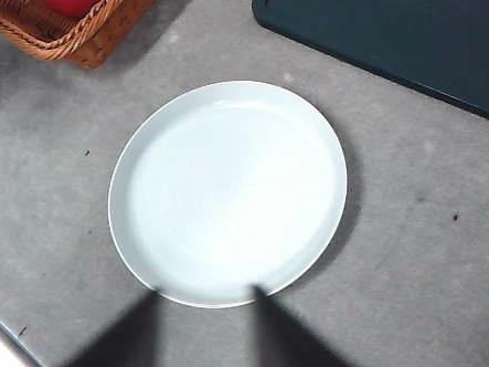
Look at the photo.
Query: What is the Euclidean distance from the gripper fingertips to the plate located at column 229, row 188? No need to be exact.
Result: Around 27 cm to the plate located at column 229, row 188.
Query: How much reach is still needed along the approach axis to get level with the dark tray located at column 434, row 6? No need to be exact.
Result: 32 cm from the fingertips.
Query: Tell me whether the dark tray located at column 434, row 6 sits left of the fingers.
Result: No.
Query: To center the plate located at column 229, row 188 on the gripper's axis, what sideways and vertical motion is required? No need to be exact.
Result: It's 2 cm right and 7 cm down.
